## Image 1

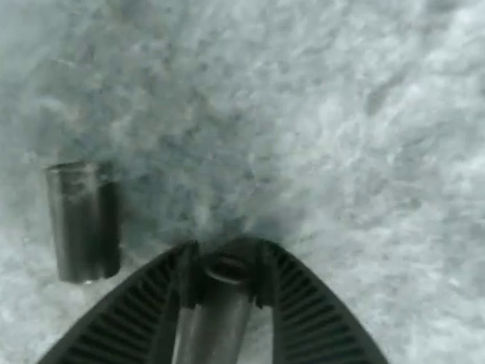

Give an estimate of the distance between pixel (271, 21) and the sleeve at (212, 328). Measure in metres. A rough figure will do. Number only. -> 0.08
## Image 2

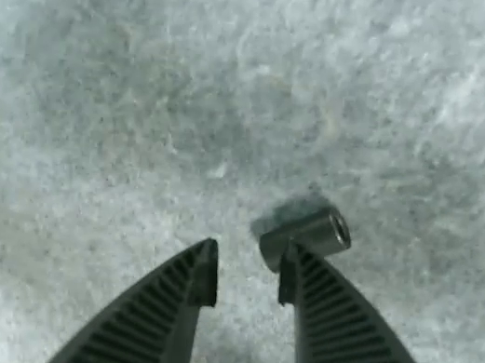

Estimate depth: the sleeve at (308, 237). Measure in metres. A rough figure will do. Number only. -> 0.17
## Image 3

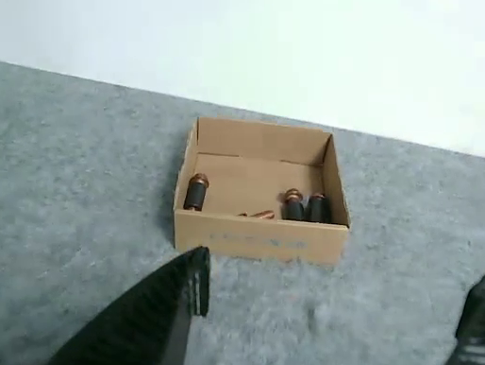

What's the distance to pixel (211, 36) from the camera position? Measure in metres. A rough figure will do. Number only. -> 0.54
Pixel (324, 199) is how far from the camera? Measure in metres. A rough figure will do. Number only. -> 0.43
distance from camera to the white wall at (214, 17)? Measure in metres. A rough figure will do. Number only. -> 0.52
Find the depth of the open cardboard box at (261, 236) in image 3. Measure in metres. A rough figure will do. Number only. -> 0.37
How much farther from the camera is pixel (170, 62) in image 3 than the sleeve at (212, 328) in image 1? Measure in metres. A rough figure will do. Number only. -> 0.46
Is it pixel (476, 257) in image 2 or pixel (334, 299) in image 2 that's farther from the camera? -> pixel (476, 257) in image 2
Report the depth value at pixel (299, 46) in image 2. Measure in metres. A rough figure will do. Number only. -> 0.16
